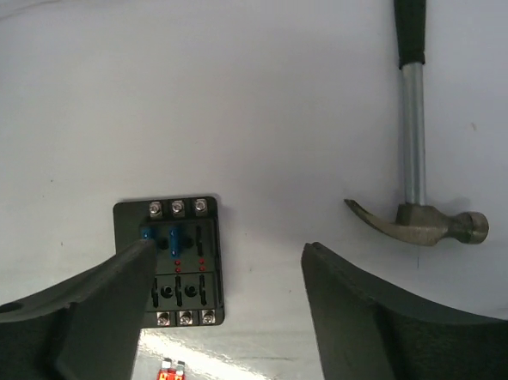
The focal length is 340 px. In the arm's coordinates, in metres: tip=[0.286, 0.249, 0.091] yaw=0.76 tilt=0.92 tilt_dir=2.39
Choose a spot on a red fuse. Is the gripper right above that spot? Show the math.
Red fuse: pixel (170, 379)
Spot straight below the gripper: (236, 239)
Offset right in the image ≈ -0.045 m
Offset up in the image ≈ -0.094 m
Image right, in the arm's axes = (cos(yaw), sin(yaw)) = (cos(0.76), sin(0.76)) = (0.725, 0.689)
Image up, in the arm's axes = (-sin(yaw), cos(yaw)) = (-0.689, 0.725)
Move = offset right × image right + offset up × image up = -0.045 × (0.725, 0.689) + (-0.094) × (-0.689, 0.725) = (0.032, -0.099) m
New position = tip + move = (0.286, 0.249) + (0.032, -0.099) = (0.318, 0.150) m
Length of the move = √(0.032² + (-0.099)²) = 0.104 m
Lined up (within 0.02 m)? 0.104 ≥ 0.02, so no
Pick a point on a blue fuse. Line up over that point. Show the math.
Blue fuse: pixel (174, 232)
Spot straight below the gripper: (236, 239)
Offset right in the image ≈ -0.036 m
Offset up in the image ≈ 0.006 m
Image right, in the arm's axes = (cos(yaw), sin(yaw)) = (cos(0.76), sin(0.76)) = (0.725, 0.689)
Image up, in the arm's axes = (-sin(yaw), cos(yaw)) = (-0.689, 0.725)
Move = offset right × image right + offset up × image up = -0.036 × (0.725, 0.689) + 0.006 × (-0.689, 0.725) = (-0.030, -0.020) m
New position = tip + move = (0.286, 0.249) + (-0.030, -0.020) = (0.256, 0.229) m
Length of the move = √((-0.030)² + (-0.020)²) = 0.036 m
Lined up before the move (within 0.02 m)? 0.036 ≥ 0.02, so no
